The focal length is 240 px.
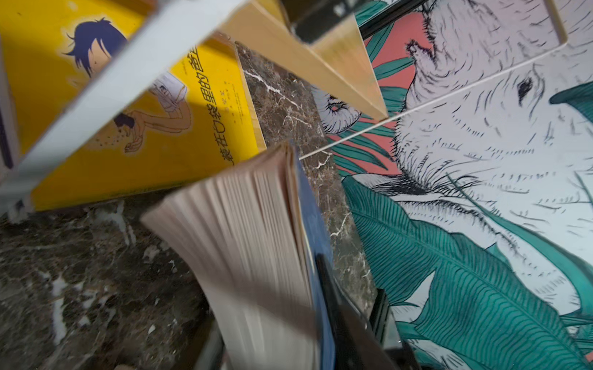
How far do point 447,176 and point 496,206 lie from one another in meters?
0.13

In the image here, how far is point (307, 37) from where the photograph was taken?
74mm

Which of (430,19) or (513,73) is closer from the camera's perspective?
(513,73)

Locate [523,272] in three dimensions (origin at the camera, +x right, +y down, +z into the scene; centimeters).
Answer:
(55.9, 20.2, 65.9)

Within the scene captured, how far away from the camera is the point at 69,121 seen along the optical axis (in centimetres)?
6.6

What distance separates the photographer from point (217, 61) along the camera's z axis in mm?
266

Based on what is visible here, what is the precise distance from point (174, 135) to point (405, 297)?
2.692ft

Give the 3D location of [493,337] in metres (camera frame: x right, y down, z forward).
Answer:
(0.520, 0.378, 0.705)

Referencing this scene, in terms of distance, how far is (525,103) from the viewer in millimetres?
618

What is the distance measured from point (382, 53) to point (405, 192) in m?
0.39

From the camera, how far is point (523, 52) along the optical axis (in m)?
0.61

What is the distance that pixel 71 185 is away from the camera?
5.17 inches

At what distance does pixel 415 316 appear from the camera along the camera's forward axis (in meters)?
0.78

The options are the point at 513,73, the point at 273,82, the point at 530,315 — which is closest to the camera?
the point at 273,82

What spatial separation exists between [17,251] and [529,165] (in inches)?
34.70

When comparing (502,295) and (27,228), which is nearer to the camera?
(27,228)

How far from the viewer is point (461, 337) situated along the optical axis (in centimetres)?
73.8

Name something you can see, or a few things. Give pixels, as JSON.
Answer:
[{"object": "navy book", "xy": [258, 269]}]
